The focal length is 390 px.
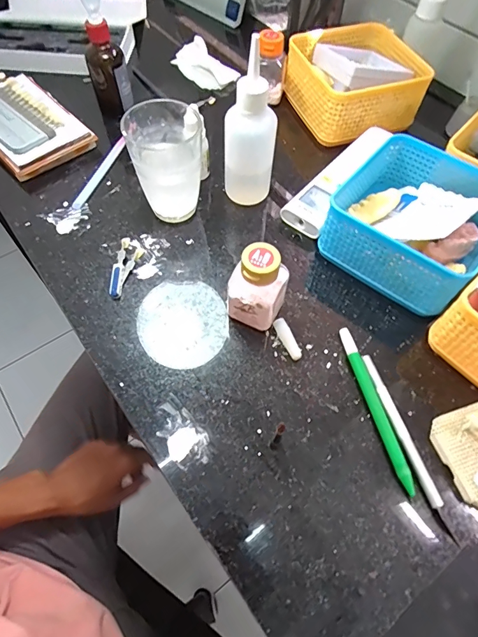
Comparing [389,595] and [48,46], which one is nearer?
[389,595]

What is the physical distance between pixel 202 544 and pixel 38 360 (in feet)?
2.386

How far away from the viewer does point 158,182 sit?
35.4 cm

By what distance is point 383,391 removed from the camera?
0.306 metres

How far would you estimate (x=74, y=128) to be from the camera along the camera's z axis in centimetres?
43.1

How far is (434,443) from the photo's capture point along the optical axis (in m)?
0.288

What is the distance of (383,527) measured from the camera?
261 mm

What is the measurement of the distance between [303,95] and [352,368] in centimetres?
34.0

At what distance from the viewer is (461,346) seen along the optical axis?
300 millimetres

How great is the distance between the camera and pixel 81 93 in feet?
1.701

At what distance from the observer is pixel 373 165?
36.9 centimetres

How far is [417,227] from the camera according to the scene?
0.365 m

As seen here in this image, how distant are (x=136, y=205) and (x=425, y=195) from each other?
0.292 metres

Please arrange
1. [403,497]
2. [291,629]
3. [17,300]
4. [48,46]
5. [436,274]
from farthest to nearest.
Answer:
[17,300]
[48,46]
[436,274]
[403,497]
[291,629]

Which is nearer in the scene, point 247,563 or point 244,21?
point 247,563

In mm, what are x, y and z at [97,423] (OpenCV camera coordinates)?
(-208, 153, 568)

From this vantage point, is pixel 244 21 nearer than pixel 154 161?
No

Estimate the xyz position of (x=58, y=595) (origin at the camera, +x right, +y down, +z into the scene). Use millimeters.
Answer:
(-182, 280, 392)

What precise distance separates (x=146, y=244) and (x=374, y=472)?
0.919 feet

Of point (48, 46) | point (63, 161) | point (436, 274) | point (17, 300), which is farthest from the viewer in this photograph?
point (17, 300)

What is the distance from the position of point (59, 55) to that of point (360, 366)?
0.551m

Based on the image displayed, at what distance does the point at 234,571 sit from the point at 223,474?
59 millimetres

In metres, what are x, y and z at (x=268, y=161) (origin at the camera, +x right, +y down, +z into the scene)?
(0.028, -0.151, 0.372)
